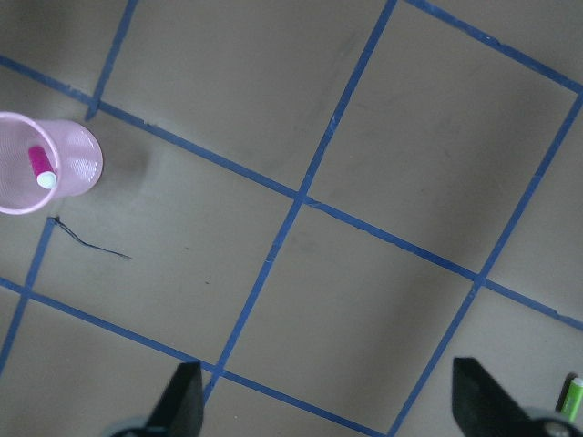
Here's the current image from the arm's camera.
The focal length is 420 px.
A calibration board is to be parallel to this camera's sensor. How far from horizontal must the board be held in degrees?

12

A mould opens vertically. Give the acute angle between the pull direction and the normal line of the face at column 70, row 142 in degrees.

88

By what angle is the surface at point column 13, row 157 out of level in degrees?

86

